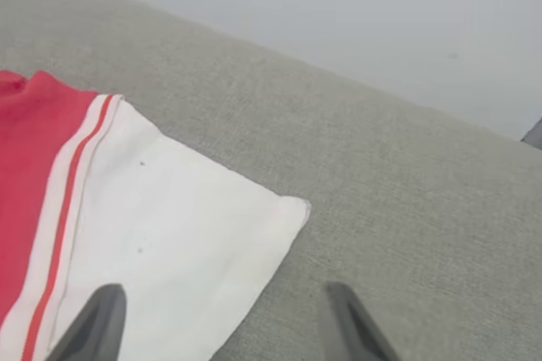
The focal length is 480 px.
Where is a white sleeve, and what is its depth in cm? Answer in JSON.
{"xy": [184, 231], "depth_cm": 23.3}
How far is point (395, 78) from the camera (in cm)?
49.3
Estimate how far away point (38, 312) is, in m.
0.203
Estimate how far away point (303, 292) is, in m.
0.229
